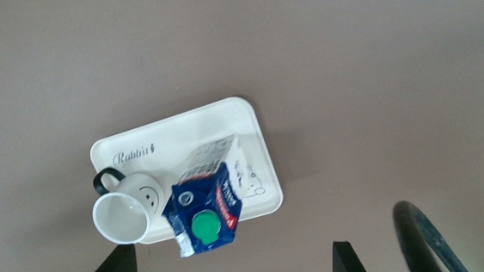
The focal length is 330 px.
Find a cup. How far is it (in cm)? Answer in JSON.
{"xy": [123, 213], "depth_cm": 58.7}
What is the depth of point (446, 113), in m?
0.528
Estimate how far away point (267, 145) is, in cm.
57.2
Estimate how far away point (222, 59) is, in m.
0.534
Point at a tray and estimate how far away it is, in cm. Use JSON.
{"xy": [156, 148], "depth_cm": 58.9}
